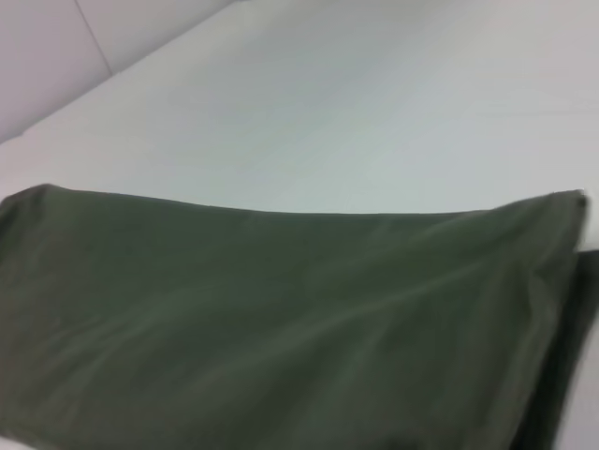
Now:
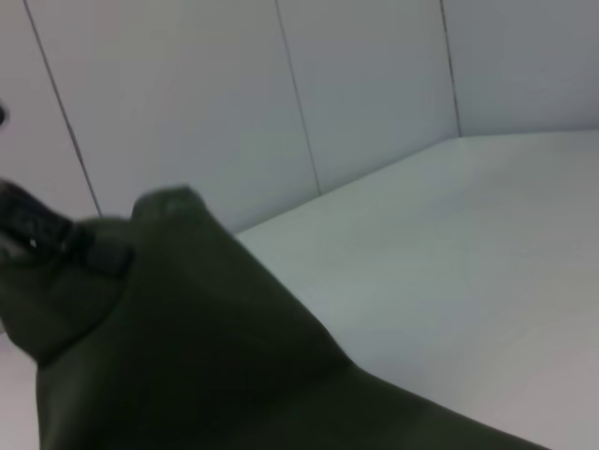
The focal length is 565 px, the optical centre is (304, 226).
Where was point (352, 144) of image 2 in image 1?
[131, 21]
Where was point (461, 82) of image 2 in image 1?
out of view
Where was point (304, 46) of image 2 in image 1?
out of view
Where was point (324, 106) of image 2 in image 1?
out of view
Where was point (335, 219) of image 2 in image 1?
[125, 95]
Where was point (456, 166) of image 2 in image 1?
[232, 29]
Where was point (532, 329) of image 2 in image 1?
[270, 142]
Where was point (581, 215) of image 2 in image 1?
[320, 53]
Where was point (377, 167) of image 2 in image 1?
[163, 41]
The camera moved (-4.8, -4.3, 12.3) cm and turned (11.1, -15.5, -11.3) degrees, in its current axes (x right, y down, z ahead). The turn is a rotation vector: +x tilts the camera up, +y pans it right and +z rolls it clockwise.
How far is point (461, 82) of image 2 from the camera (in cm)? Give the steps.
Same point in image 1: out of view, so can't triangulate
Depth ≈ 114.5 cm
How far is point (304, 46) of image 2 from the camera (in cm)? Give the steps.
Same point in image 1: out of view, so can't triangulate
Depth ≈ 96.6 cm
